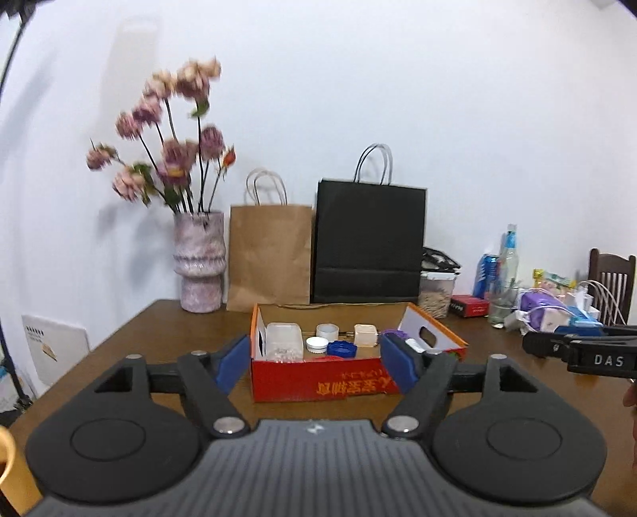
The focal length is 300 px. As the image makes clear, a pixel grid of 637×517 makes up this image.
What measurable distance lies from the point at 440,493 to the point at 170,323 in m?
0.662

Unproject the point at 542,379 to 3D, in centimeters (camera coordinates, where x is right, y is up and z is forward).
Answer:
(41.2, -21.1, 40.0)

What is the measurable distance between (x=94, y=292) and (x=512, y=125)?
56.64 inches

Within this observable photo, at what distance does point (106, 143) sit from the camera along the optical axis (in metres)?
0.665

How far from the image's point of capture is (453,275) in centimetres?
68.3

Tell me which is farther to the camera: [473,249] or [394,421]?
[473,249]

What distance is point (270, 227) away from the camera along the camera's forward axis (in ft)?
2.280

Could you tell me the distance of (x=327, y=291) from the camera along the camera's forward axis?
0.676 meters

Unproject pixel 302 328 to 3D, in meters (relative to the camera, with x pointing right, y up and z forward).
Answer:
(-0.031, -0.128, 0.594)

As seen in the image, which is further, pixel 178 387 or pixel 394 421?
pixel 178 387

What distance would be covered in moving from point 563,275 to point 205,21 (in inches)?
58.20

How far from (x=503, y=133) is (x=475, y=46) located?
1.012ft

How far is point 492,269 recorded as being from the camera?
0.750 m

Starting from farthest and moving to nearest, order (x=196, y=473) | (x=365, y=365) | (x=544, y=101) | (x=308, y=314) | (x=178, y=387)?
(x=544, y=101)
(x=308, y=314)
(x=365, y=365)
(x=178, y=387)
(x=196, y=473)

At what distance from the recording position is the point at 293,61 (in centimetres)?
65.8

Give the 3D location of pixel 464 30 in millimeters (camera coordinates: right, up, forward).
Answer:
(472, 756, 641)

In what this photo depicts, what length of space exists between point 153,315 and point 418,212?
2.198 feet

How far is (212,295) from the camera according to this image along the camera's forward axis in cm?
68.4

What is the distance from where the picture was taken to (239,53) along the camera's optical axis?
25.27 inches

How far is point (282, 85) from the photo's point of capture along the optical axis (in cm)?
67.2

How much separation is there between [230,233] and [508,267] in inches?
31.09

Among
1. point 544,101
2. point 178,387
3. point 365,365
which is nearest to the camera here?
point 178,387

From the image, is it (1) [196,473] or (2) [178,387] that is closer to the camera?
(1) [196,473]
